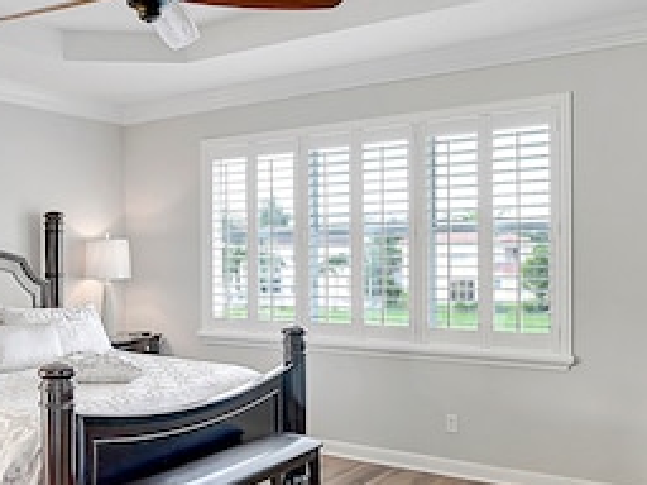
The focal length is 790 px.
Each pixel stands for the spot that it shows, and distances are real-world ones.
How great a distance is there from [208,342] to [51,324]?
1536 millimetres

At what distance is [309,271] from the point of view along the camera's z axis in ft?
18.7

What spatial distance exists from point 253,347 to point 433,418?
4.77 feet

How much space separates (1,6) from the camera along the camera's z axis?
441cm

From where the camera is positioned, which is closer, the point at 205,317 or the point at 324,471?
the point at 324,471

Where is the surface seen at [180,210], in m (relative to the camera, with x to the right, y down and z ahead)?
(-1.16, -0.25, 6.24)

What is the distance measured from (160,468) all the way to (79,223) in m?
2.98

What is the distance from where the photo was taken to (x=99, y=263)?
5.93 metres

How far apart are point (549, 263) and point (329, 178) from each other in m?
1.58

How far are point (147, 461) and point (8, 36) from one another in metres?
2.71

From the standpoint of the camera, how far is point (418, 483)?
494 cm

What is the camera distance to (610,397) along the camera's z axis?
4.69 metres

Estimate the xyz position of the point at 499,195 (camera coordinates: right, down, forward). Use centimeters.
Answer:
(102, -27, 499)

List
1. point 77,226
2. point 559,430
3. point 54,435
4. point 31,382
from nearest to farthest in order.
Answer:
point 54,435 → point 31,382 → point 559,430 → point 77,226

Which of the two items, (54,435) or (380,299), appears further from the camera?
(380,299)

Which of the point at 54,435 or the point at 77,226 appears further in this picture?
the point at 77,226

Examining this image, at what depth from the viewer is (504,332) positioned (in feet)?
16.4

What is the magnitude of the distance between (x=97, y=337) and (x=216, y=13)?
222 centimetres

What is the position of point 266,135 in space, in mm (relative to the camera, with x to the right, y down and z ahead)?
(-440, -780, 5812)

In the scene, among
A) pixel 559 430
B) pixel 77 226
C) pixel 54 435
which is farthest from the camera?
pixel 77 226

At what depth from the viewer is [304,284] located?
18.7ft

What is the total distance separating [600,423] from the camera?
15.4 feet

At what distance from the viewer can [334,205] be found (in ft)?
18.3
